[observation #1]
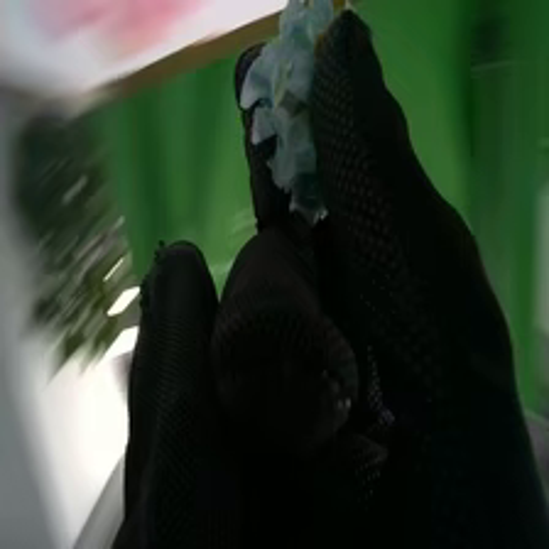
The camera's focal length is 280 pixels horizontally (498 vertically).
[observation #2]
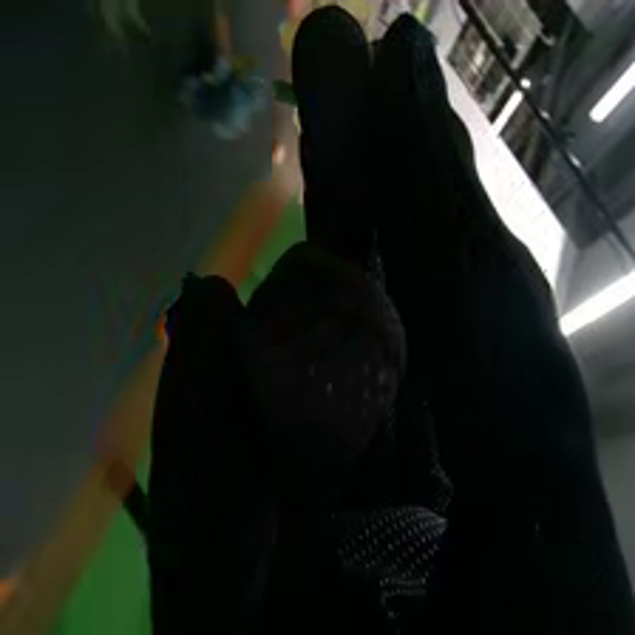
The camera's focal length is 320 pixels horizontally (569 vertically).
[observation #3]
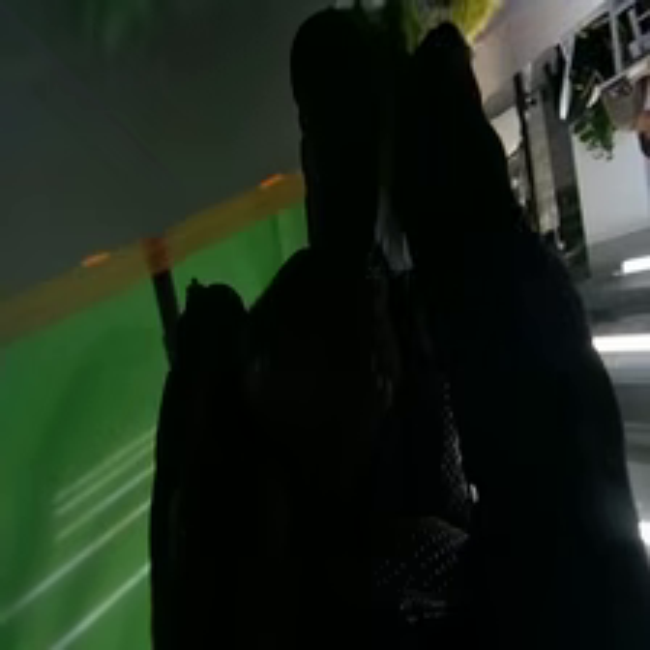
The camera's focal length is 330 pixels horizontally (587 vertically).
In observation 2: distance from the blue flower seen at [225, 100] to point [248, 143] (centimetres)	9
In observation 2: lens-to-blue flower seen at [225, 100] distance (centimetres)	18
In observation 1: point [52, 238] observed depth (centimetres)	242
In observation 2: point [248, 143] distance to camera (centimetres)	27
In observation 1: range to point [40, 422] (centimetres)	240
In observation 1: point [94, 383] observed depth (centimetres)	290
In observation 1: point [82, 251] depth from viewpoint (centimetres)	257
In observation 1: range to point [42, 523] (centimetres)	241
